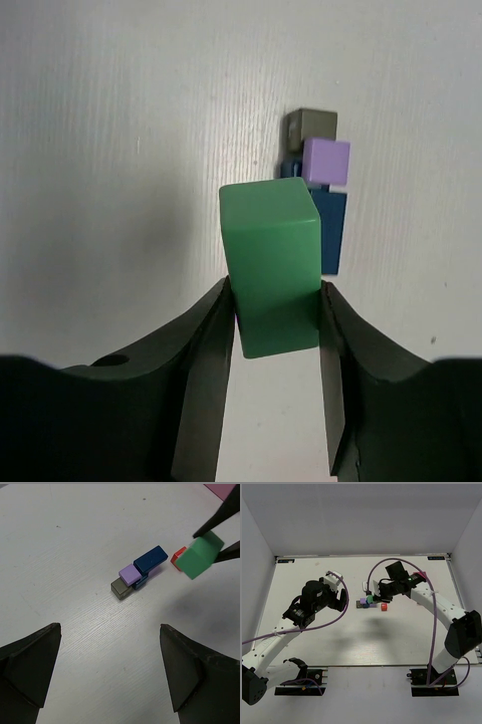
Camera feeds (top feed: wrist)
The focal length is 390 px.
Query: how long the green block near (270, 251) is? In millimeters, please.
Result: 66 mm
Query: Looking at the picture, what's the actual width of the green block near (270, 251)? In millimeters, please.
Result: 30 mm
Query: In this picture, how far from the camera is the green block near (270, 251)? In millimeters, please.
Result: 125 mm
